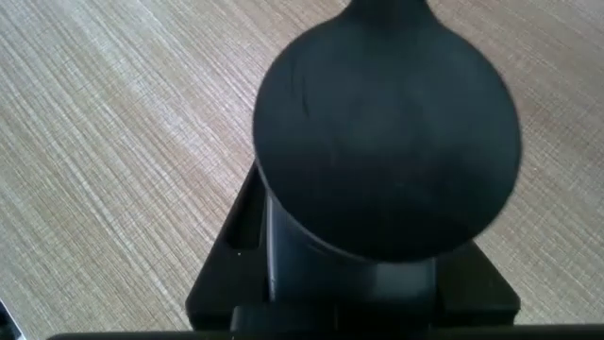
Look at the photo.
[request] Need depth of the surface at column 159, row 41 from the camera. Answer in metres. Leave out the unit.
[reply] 0.202
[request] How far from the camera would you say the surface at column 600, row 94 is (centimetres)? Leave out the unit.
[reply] 18.6
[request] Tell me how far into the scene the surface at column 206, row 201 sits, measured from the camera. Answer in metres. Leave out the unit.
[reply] 0.173
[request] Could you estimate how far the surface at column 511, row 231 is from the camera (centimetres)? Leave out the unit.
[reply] 16.6
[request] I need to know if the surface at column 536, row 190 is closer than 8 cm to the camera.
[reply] no
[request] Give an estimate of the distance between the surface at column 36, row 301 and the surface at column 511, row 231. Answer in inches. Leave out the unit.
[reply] 10.1
